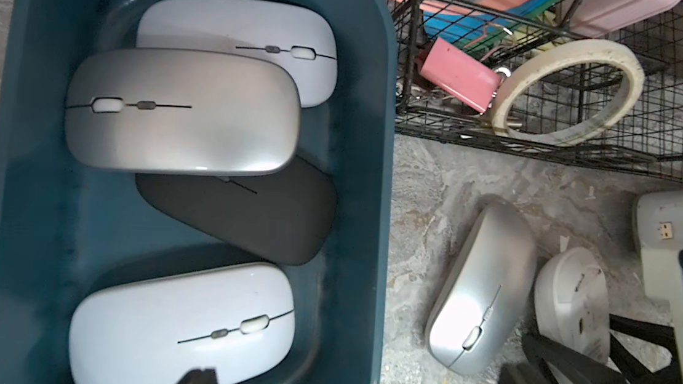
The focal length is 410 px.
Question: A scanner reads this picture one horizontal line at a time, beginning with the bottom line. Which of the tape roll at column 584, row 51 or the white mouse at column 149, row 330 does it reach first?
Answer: the white mouse

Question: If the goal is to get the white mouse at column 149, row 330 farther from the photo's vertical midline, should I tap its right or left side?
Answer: right

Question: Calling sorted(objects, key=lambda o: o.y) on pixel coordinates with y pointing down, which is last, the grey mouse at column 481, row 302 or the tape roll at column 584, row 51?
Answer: the grey mouse

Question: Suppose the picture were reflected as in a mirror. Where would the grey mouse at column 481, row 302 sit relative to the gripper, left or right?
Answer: left

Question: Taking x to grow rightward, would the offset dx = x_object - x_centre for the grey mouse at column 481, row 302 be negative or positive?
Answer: positive

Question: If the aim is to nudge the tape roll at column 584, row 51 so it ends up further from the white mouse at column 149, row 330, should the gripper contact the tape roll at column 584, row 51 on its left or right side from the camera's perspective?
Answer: left

